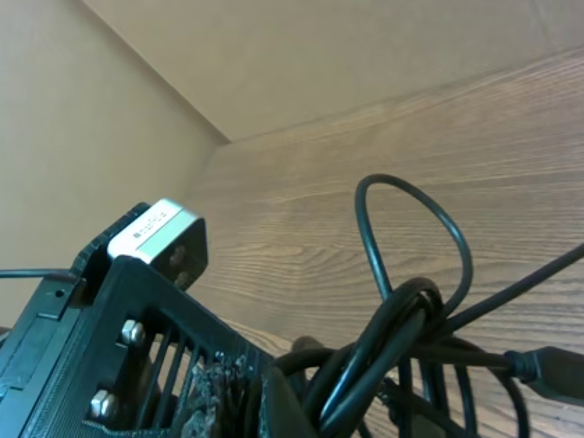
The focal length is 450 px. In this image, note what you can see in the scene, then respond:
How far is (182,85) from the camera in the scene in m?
0.92

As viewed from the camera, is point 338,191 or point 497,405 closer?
point 497,405

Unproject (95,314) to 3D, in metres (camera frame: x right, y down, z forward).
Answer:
(-0.058, 0.028, 0.127)

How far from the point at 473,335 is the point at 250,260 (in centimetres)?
36.5

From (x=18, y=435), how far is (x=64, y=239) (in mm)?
855

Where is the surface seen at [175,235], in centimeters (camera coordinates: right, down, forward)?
(-5.1, 0.7, 19.4)

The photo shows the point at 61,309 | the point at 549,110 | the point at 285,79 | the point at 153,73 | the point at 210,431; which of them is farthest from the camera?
the point at 153,73

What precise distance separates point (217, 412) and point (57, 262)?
0.91 m

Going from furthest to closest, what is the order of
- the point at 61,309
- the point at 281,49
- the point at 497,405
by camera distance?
the point at 281,49 > the point at 497,405 > the point at 61,309

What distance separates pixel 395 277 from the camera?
0.47 metres

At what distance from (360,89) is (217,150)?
0.46 metres

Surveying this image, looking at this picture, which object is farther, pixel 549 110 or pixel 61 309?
pixel 549 110

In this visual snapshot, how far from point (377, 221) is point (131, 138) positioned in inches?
25.14

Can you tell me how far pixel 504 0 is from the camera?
481mm

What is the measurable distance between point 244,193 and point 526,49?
0.48 m

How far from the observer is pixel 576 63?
0.48 m

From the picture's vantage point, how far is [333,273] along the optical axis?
1.764ft

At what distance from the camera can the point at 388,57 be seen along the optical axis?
612 millimetres

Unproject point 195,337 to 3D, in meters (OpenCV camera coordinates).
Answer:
(-0.029, 0.035, 0.132)

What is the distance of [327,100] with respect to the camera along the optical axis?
745 millimetres

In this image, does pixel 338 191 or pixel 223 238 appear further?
pixel 223 238

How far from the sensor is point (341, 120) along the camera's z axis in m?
0.74

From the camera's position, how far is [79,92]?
88.8 centimetres
